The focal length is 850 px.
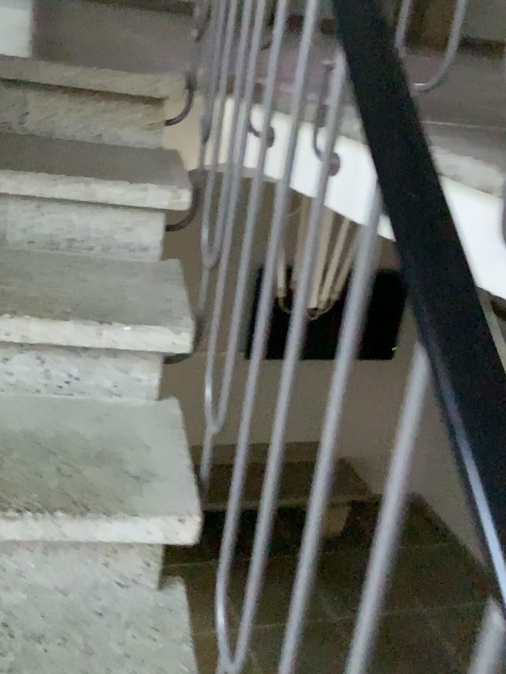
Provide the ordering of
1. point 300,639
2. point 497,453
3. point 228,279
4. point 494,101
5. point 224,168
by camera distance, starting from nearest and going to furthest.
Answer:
point 497,453, point 300,639, point 228,279, point 224,168, point 494,101

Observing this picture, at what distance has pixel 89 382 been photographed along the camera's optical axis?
1.45 m

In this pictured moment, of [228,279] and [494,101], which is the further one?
[494,101]

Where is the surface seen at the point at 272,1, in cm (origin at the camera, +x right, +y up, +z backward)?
(3, 44, -109)

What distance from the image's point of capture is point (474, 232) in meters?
1.41

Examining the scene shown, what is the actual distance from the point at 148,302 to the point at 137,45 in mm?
992

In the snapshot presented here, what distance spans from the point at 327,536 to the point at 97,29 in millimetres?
1886

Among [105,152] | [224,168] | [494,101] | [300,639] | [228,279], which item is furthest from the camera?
[494,101]

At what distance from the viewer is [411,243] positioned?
0.57 meters

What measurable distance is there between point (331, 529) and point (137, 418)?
0.71m

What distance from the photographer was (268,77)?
3.77 ft

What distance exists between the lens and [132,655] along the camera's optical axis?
118cm

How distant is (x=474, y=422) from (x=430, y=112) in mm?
1420

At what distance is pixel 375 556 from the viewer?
0.65 m

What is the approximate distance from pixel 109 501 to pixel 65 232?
62 centimetres

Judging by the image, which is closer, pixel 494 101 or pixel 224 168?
pixel 224 168

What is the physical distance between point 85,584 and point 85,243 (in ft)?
2.17

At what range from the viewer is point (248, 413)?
106 centimetres

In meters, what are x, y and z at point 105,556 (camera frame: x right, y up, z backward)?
(-0.22, -0.33, -1.27)

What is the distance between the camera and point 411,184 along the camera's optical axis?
1.92 feet

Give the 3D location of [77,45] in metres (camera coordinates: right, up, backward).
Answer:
(-0.46, 0.76, -2.14)

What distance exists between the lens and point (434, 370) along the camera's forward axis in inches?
21.7

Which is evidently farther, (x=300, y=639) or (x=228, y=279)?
(x=228, y=279)
